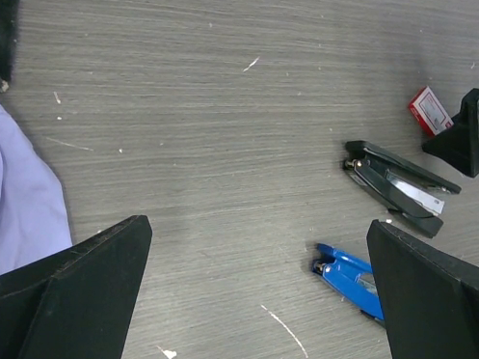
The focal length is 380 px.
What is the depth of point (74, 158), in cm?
32.1
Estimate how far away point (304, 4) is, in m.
0.427
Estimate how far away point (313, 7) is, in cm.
43.2
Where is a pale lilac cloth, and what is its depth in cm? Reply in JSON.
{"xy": [11, 219], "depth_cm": 28.4}
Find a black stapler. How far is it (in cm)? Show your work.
Pixel: (390, 178)
Edge pixels: (384, 203), (406, 160)
Size in pixels = √((406 - 384)² + (203 - 160)²) = 48 px
True size ≈ 5.4 cm
Distance = focal length · true size / size in pixels = 380 · 5.4 / 48 = 42.8 cm
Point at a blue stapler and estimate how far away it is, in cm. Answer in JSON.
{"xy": [343, 271], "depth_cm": 38.9}
